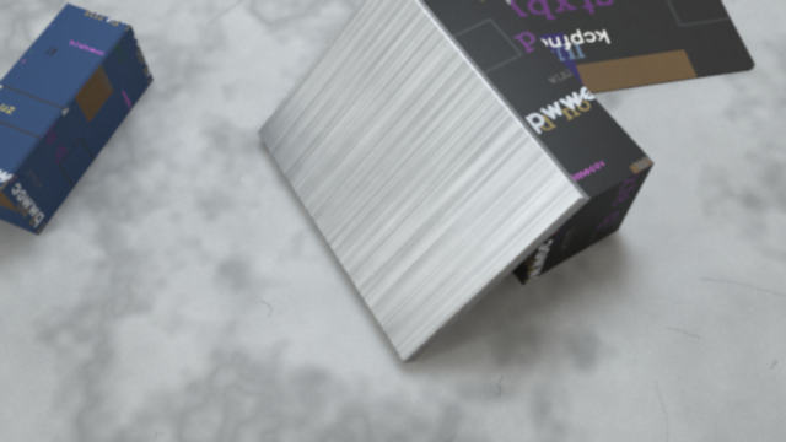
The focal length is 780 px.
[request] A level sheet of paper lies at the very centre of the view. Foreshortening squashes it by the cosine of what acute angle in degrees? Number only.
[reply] 29
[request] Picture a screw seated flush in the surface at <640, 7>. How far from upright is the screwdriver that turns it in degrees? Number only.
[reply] 0
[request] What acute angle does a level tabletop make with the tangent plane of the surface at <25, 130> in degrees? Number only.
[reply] 0
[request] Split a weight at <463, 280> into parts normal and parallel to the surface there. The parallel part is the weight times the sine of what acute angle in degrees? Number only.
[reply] 43
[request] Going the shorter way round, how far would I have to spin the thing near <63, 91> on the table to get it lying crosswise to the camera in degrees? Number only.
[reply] 67
